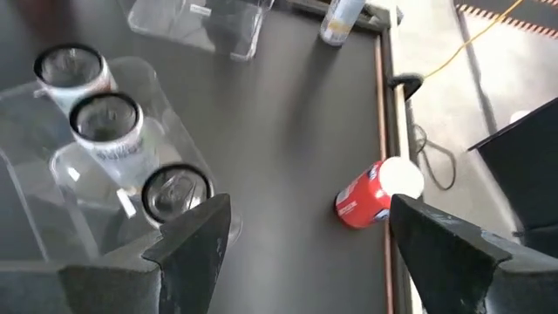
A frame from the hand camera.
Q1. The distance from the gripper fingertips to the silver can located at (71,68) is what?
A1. 26.6 centimeters

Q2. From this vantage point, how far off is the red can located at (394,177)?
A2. 32.1 centimeters

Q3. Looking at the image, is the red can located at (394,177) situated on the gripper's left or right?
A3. right

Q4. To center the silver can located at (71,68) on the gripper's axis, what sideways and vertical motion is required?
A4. 20.2 centimeters to the left; 4.3 centimeters up

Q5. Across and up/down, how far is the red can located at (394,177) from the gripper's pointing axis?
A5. 11.7 centimeters to the right; 7.8 centimeters down

